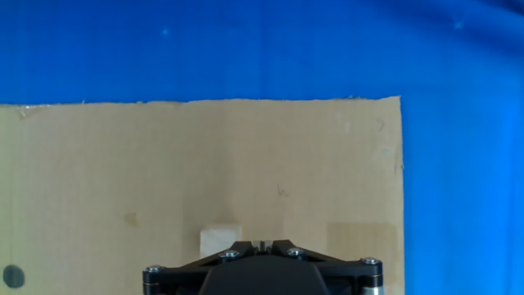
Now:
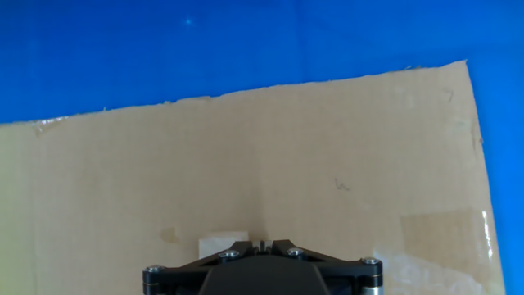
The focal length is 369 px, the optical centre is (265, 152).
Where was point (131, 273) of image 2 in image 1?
[94, 248]
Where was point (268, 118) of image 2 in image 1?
[227, 127]
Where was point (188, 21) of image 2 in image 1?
[165, 31]
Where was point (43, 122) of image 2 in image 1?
[27, 107]
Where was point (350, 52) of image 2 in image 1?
[304, 77]
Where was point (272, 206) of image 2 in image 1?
[221, 203]
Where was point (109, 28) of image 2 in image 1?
[93, 28]
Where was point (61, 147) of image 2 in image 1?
[41, 132]
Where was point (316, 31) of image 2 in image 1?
[276, 55]
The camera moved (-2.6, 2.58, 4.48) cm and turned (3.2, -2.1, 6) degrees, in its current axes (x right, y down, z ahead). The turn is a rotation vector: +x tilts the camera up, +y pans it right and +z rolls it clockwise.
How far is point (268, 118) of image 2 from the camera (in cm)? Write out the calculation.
Same point in image 1: (227, 127)
Lens distortion: small
Without the rotation = (227, 127) rotated by (-3.2, 2.1, -6) degrees = (239, 151)
Parallax in y = 151 - 118 = 33 px
Pixels from centre = 151 - 152 = -1 px
Depth = (focal length · move down - pixels from centre · move ahead) / parallax = (369 · 2.58 - (-1) · 4.48) / 33 = (952.02 - (-4.48)) / 33 = 956.5 / 33 = 29.0 cm
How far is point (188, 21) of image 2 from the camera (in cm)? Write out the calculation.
Same point in image 1: (165, 31)
Lens distortion: small
Without the rotation = (165, 31) rotated by (-3.2, 2.1, -6) degrees = (170, 65)
Parallax in y = 65 - 21 = 44 px
Pixels from centre = 65 - 152 = -87 px
Depth = (focal length · move down - pixels from centre · move ahead) / parallax = (369 · 2.58 - (-87) · 4.48) / 44 = (952.02 - (-389.76)) / 44 = 1341.78 / 44 = 30.5 cm
